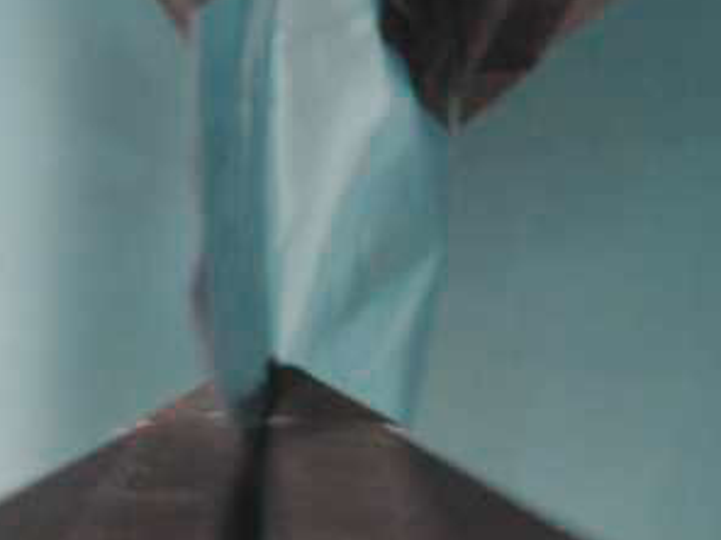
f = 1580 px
How much distance separates the camera from the surface at 690,263? In centimetres, please. Round it. 30 cm
Relative to the camera, is the surface at 86,405 nearer than the surface at 208,492? Reply YES or NO. NO
I'd like the distance from the camera to the surface at 529,302. In centimetres, please. Round it. 30 cm
Any idea how far the surface at 208,492 is from the surface at 40,93? In centimetres, please. Round it. 18 cm
In the actual world, the surface at 86,405 is how far from the surface at 529,302? In centimetres, please. Round it. 9 cm
How far off is the surface at 40,93 from whoever took this picture? In centimetres, please. Round it. 28 cm
